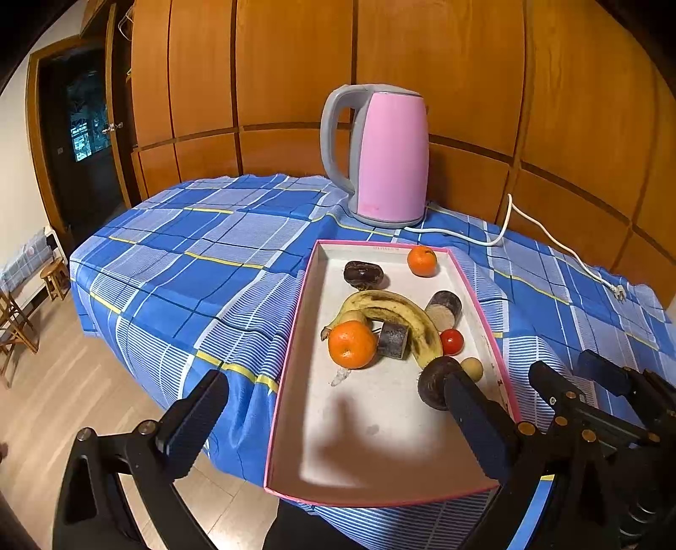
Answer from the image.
Relative to the camera, is point (201,130) farther off than point (489,223)? Answer yes or no. Yes.
Relative to the camera, is point (401,327) farther off than point (216,121)? Answer yes or no. No.
Relative to the camera, is point (465,235) farther off than point (163,276)? Answer yes or no. Yes.
How long would a straight line from point (465,235) to point (201,130) be? Approximately 88.1 cm.
Estimate the distance between the camera and point (415,165). Approximately 36.8 cm.
how far is point (415,165) from point (401,327) in real life Approximately 28.9 cm.
